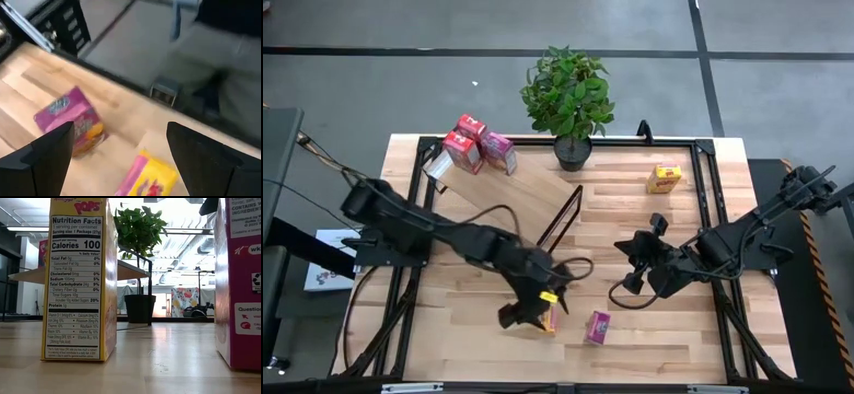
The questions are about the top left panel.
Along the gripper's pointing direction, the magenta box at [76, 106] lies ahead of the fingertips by 11.0 cm.
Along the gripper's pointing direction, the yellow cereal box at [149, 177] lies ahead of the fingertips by 3.8 cm.
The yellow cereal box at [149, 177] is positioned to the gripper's right.
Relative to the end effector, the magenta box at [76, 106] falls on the left.
